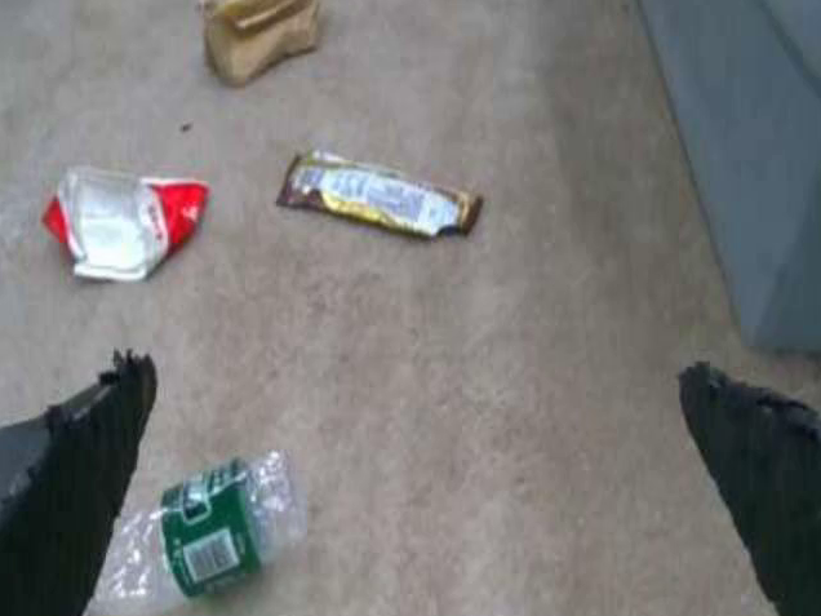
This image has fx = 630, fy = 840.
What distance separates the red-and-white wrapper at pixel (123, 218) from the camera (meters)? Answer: Estimated at 0.617 meters.
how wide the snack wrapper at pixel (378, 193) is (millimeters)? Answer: About 61 millimeters.
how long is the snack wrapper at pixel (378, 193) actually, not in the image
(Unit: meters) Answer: About 0.208 meters, I think.
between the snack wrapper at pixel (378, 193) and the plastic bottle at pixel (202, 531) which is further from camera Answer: the snack wrapper
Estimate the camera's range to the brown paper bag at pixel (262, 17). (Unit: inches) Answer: Close to 31.6 inches.
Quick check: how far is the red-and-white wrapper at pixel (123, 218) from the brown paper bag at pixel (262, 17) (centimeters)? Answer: ~31.3 centimeters
